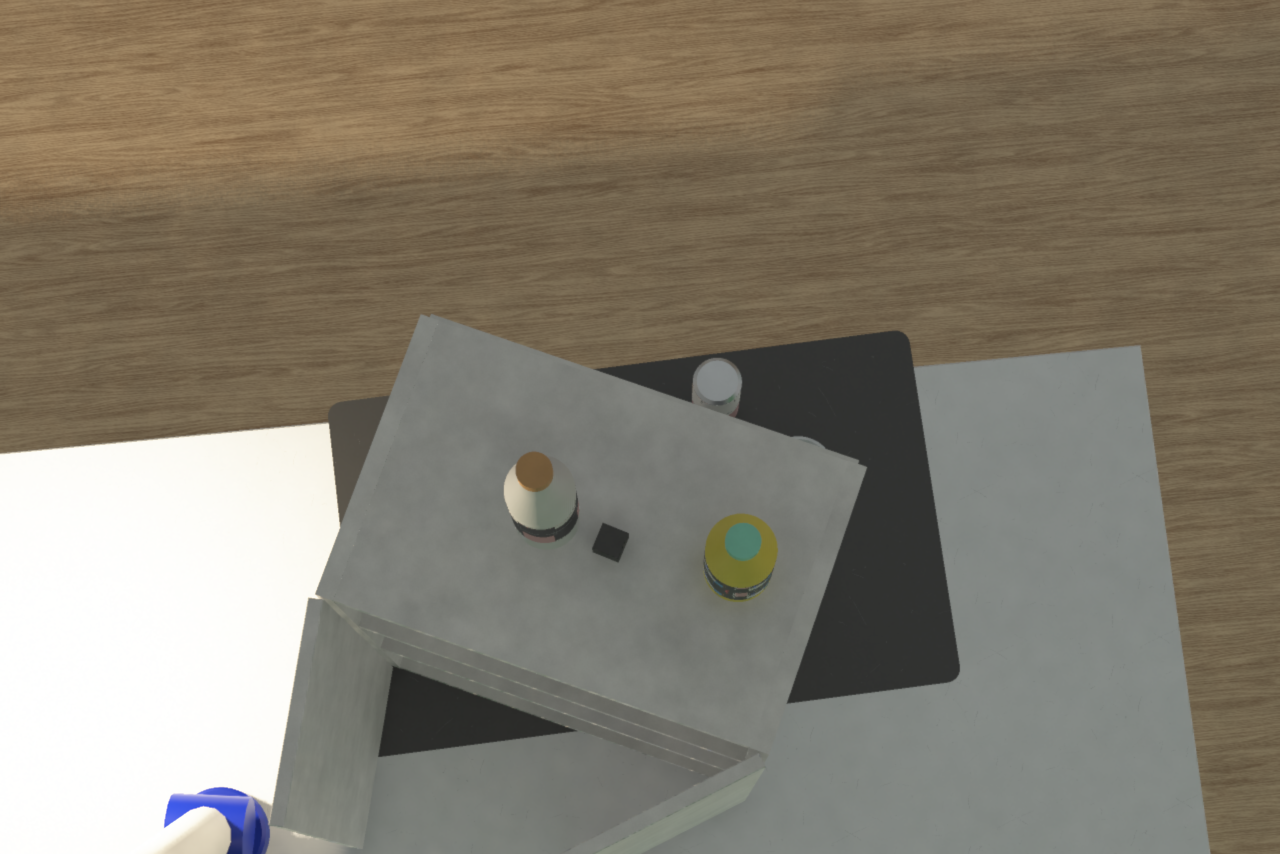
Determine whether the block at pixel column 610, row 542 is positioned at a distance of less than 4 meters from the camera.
Yep.
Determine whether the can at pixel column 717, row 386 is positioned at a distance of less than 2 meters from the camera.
Nope.
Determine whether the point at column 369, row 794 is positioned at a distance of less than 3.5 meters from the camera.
Yep.
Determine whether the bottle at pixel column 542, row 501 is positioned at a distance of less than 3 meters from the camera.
Yep.
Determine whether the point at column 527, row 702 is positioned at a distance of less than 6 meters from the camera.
Yep.
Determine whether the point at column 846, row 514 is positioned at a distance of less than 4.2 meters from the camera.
Yep.
